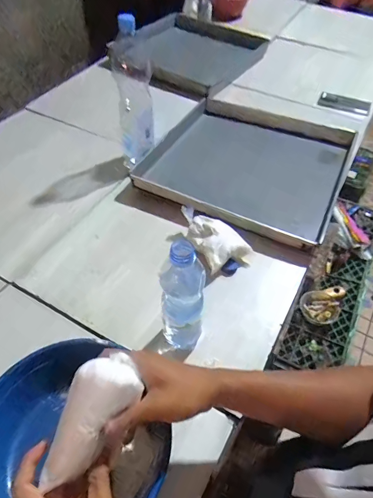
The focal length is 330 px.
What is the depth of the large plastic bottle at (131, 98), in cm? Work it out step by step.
Edges: (121, 13), (142, 158)
Actual size ≈ 34.4 cm
Apparent size = √((142 − 121)² + (158 − 13)²) = 147 px
Depth = focal length × actual size ÷ apparent size = 330 × 34.4 ÷ 147 = 77.2 cm
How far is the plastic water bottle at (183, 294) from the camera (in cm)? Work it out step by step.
Edges: (182, 238), (182, 350)
Actual size ≈ 16.4 cm
Apparent size = 350 − 238 = 112 px
Depth = focal length × actual size ÷ apparent size = 330 × 16.4 ÷ 112 = 48.3 cm
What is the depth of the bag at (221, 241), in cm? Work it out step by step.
Edges: (181, 207), (249, 265)
Actual size ≈ 18.7 cm
Apparent size = √((249 − 181)² + (265 − 207)²) = 89 px
Depth = focal length × actual size ÷ apparent size = 330 × 18.7 ÷ 89 = 69.3 cm
